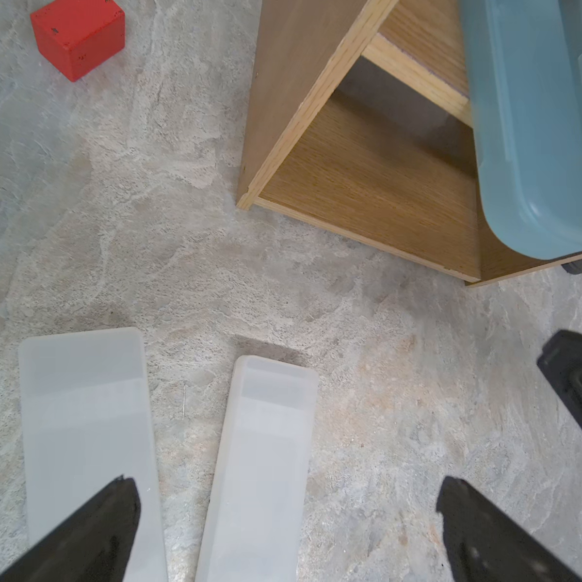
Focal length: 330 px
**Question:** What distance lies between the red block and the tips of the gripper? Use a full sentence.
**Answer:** The separation between the fingertips and the red block measures 30.2 centimetres.

